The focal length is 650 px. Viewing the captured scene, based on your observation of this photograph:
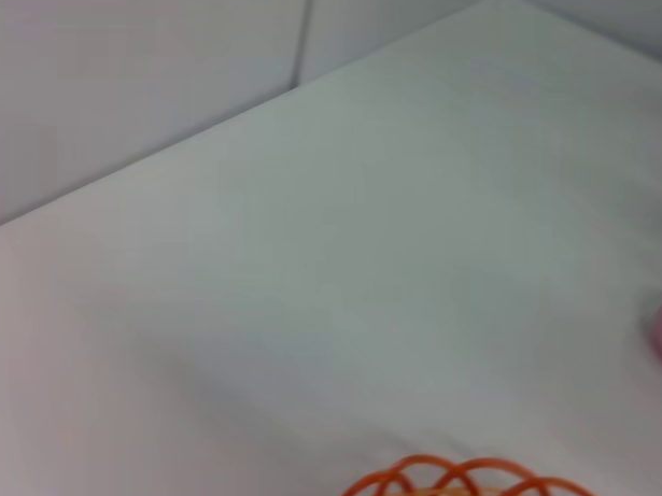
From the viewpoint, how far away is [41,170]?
36.3cm

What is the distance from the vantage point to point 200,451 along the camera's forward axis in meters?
0.288

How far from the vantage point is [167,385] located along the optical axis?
308 millimetres

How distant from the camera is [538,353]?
370mm

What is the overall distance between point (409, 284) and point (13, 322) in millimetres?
212

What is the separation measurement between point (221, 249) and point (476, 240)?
6.60 inches

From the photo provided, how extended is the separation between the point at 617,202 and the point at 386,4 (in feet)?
0.811

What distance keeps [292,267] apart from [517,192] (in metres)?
0.196

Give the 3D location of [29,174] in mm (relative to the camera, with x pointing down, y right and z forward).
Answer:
(-40, -164, 358)

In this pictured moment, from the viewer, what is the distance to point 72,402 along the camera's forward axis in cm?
29.3

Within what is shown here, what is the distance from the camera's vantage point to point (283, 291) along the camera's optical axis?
365 mm

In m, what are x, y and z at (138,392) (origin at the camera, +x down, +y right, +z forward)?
(0.066, -0.089, 0.302)

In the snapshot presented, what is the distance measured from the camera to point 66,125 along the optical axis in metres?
0.356

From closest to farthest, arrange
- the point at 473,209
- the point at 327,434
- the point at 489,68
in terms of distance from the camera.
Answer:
1. the point at 327,434
2. the point at 473,209
3. the point at 489,68

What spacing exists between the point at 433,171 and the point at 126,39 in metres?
0.230

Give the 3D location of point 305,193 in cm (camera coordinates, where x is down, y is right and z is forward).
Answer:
(-3.6, -1.7, 43.0)

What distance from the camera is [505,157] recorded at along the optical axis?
1.685ft

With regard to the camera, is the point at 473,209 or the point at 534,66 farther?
the point at 534,66

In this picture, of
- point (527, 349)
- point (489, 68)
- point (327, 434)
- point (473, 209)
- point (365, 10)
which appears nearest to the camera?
point (327, 434)

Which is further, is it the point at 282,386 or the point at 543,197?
the point at 543,197

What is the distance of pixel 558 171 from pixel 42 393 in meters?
0.395

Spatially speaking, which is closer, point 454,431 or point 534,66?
point 454,431

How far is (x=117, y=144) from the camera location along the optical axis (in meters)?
0.395
